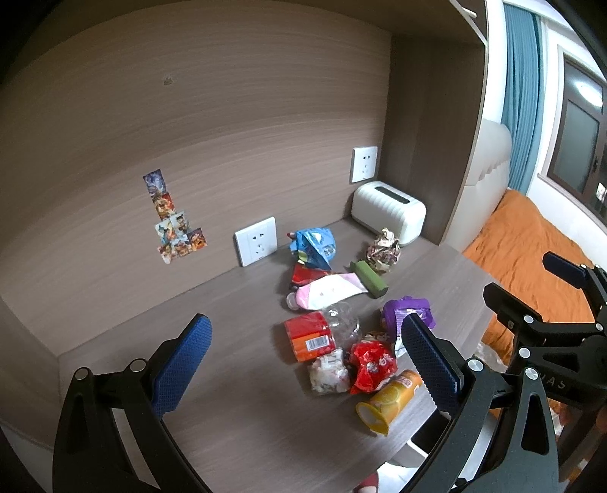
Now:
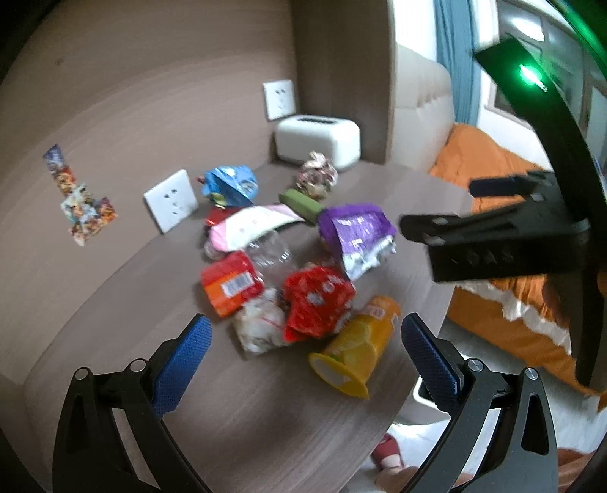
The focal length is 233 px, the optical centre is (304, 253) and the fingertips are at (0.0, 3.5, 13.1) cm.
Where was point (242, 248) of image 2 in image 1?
[321, 311]
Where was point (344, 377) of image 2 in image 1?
[377, 420]
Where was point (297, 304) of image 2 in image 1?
[362, 370]
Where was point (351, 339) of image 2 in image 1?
[388, 398]
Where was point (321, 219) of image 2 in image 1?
[386, 305]
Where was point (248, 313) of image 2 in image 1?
[323, 366]
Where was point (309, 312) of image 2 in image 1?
[366, 376]
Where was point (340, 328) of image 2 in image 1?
[380, 387]
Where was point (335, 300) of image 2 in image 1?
[385, 371]
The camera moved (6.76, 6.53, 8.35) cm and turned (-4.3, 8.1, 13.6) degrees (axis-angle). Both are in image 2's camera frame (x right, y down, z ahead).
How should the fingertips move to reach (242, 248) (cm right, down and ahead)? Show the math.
In image 1: (321, 311)
Lens distortion: small
Corrected for the turn = (321, 311) rotated by (4.3, -8.1, -13.6) degrees = (299, 291)
Disparity in x = 299 − 242 = 57 px
Pixels from centre = 299 − 304 = -5 px
Depth = (focal length × move right − pixels from centre × move ahead) ÷ disparity = (233 × 6.76 − (-5) × 8.35) ÷ 57 = (1575.08 − (-41.75)) ÷ 57 = 1616.83 ÷ 57 = 28.4 cm
Right of the camera = (x − centre x) × depth ÷ focal length = (242 − 304) × 28.4 ÷ 233 = -7.6 cm
Down from the camera = (y − centre y) × depth ÷ focal length = (248 − 253) × 28.4 ÷ 233 = -0.6 cm
From the fingertips = (right, down, depth) − fingertips = (-7.6, -0.6, 28.4) − (0.0, 3.5, 13.1) = (-7.6, -4.1, 15.3) cm
Between the fingers? no
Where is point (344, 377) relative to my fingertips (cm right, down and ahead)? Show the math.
In image 1: (377, 420)
Lens distortion: too large to triangulate
Depth ≈ 16.1 cm
Right of the camera ≈ 3.2 cm
Down from the camera ≈ 9.7 cm
From the fingertips = (right, down, depth) − fingertips = (3.2, 9.7, 16.1) − (0.0, 3.5, 13.1) = (3.2, 6.2, 3.0) cm
Between the fingers? no
